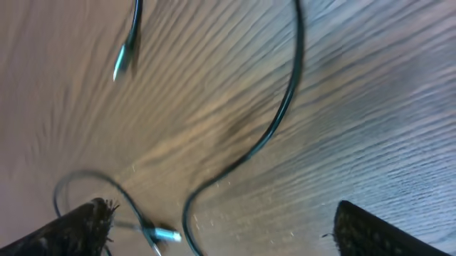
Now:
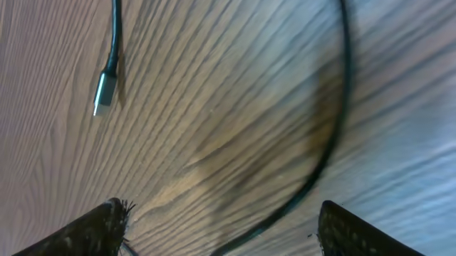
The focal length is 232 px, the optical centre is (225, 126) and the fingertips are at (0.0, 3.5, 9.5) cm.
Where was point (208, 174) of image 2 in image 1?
[197, 133]
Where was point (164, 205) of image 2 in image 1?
[158, 156]
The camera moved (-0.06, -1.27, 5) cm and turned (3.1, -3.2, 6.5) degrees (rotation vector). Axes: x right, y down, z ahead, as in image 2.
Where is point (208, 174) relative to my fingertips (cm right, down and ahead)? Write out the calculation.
Match in image 1: (197, 133)
Lens distortion: small
Corrected for the turn = (197, 133) rotated by (-3.1, 3.2, -6.5) degrees = (212, 148)
Parallax in y = 148 - 174 = -26 px
Pixels from centre = 148 - 126 = 22 px
Depth = (focal length × move down - pixels from centre × move ahead) / parallax = (232 × (-1.27) - 22 × 5) / (-26) = (-294.64 - 110) / (-26) = -404.64 / (-26) = 15.6 cm
Right of the camera = (x - centre x) × depth / focal length = (208 - 225) × 15.6 / 232 = -1.1 cm
Down from the camera = (y - centre y) × depth / focal length = (174 - 126) × 15.6 / 232 = 3.2 cm
From the fingertips = (right, down, depth) - fingertips = (-1.1, 3.2, 15.6) - (0.0, 3.5, 9.5) = (-1.1, -0.3, 6.1) cm
Would the fingertips close on that exact spot? no
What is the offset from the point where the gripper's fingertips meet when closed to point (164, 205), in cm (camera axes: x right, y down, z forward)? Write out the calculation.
Match in image 1: (158, 156)
Lens distortion: small
Corrected for the turn = (158, 156) rotated by (-3.1, 3.2, -6.5) degrees = (176, 175)
Parallax in y = 175 - 205 = -30 px
Pixels from centre = 175 - 126 = 49 px
Depth = (focal length × move down - pixels from centre × move ahead) / parallax = (232 × (-1.27) - 49 × 5) / (-30) = (-294.64 - 245) / (-30) = -539.64 / (-30) = 18.0 cm
Right of the camera = (x - centre x) × depth / focal length = (164 - 225) × 18.0 / 232 = -4.7 cm
Down from the camera = (y - centre y) × depth / focal length = (205 - 126) × 18.0 / 232 = 6.1 cm
From the fingertips = (right, down, depth) - fingertips = (-4.7, 6.1, 18.0) - (0.0, 3.5, 9.5) = (-4.7, 2.6, 8.5) cm
Would the fingertips close on that exact spot? no
